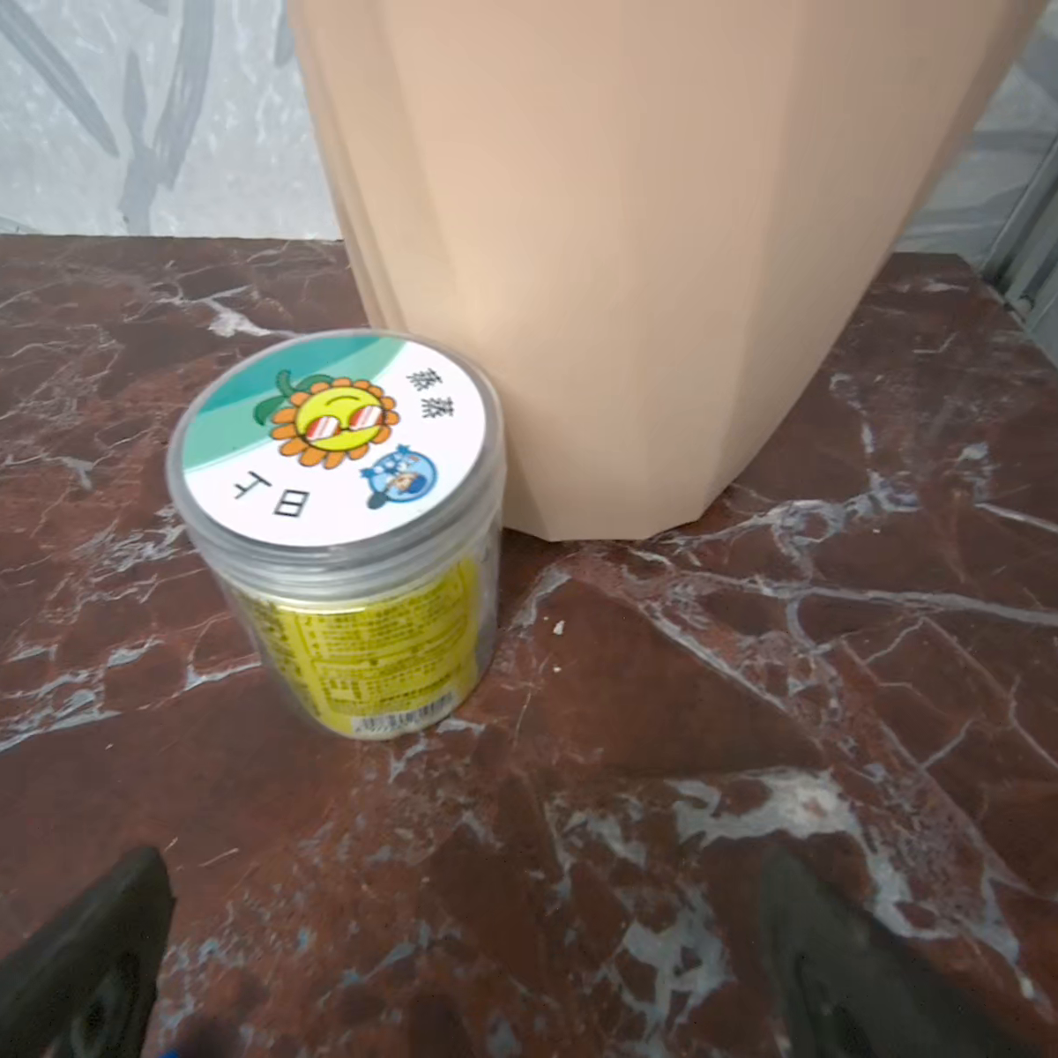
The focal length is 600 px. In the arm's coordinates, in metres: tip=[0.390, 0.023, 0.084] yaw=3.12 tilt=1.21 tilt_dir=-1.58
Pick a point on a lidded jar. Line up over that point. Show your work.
Lidded jar: pixel (346, 552)
Spot straight below the gripper: (471, 966)
Offset right in the image: about -0.024 m
Offset up in the image: about 0.055 m
Image right, in the arm's axes = (cos(yaw), sin(yaw)) = (cos(3.12), sin(3.12)) = (-1.000, 0.022)
Image up, in the arm's axes = (-sin(yaw), cos(yaw)) = (-0.022, -1.000)
Move = offset right * image right + offset up * image up = -0.024 * (-1.000, 0.022) + 0.055 * (-0.022, -1.000) = (0.023, -0.056) m
New position = tip + move = (0.390, 0.023) + (0.023, -0.056) = (0.413, -0.033) m
Distance to move = sqrt(0.023^2 + (-0.056)^2) = 0.061 m
Already lined up (within 0.02 m)? 0.061 >= 0.02, so no
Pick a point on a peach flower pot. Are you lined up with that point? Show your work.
Peach flower pot: pixel (641, 277)
Spot straight below the gripper: (471, 966)
Offset right in the image: about 0.043 m
Offset up in the image: about 0.107 m
Image right, in the arm's axes = (cos(yaw), sin(yaw)) = (cos(3.12), sin(3.12)) = (-1.000, 0.022)
Image up, in the arm's axes = (-sin(yaw), cos(yaw)) = (-0.022, -1.000)
Move = offset right * image right + offset up * image up = 0.043 * (-1.000, 0.022) + 0.107 * (-0.022, -1.000) = (-0.045, -0.106) m
New position = tip + move = (0.390, 0.023) + (-0.045, -0.106) = (0.345, -0.083) m
Distance to move = sqrt((-0.045)^2 + (-0.106)^2) = 0.115 m
Lined up (within 0.02 m)? 0.115 >= 0.02, so no
